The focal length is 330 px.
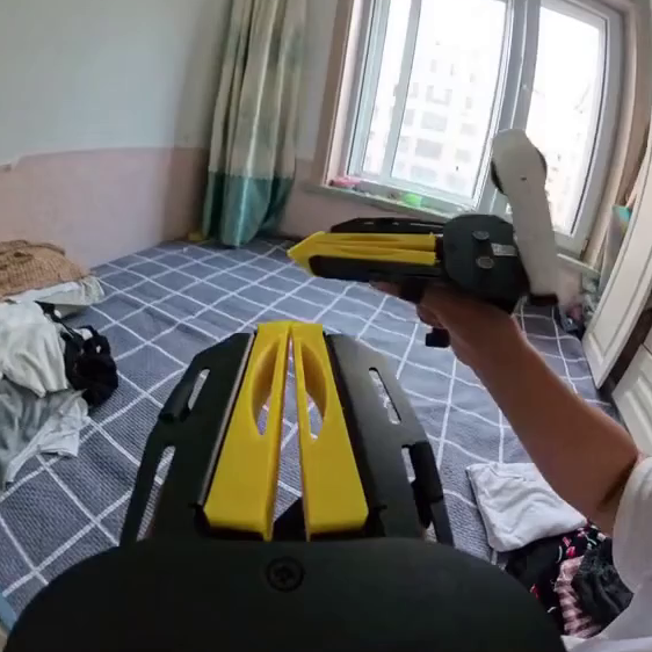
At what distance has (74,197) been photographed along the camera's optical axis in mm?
1199

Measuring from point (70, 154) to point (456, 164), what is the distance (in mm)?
2218

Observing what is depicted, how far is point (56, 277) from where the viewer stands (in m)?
0.920

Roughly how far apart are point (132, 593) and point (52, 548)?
2.241 ft

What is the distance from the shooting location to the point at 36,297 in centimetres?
82.6

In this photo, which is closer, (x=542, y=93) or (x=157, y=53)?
(x=157, y=53)

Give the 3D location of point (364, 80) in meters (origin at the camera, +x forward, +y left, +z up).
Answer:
(1.784, -0.297, 1.601)

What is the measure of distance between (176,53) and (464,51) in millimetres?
1770

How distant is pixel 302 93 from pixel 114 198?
130.7cm

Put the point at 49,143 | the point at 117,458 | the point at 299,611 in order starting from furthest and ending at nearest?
the point at 49,143, the point at 117,458, the point at 299,611

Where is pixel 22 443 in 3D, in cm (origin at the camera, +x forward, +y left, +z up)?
(50.4, 68.4, -27.6)

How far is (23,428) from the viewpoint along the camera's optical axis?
52.0 centimetres

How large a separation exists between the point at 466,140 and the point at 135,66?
199.2cm

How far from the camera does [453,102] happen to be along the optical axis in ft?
5.695

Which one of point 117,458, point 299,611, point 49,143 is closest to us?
point 299,611

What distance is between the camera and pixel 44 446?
534mm

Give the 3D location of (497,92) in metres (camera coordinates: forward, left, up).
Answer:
(1.562, -1.099, 1.419)

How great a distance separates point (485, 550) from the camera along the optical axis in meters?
0.563

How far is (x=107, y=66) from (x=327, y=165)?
138.3 cm

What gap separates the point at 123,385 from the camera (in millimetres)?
790

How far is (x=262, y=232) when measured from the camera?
7.008 feet

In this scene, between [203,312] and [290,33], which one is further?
[290,33]

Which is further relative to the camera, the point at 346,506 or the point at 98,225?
the point at 98,225
